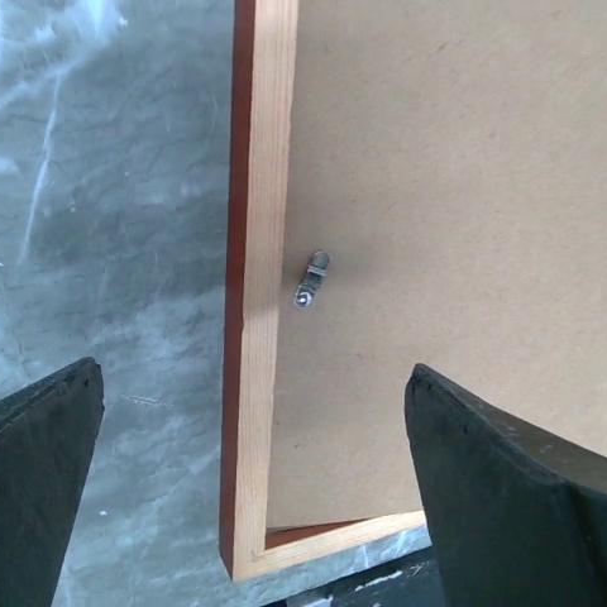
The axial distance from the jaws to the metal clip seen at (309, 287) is 5.4 cm.
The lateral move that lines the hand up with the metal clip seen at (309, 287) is 1.8 cm right.
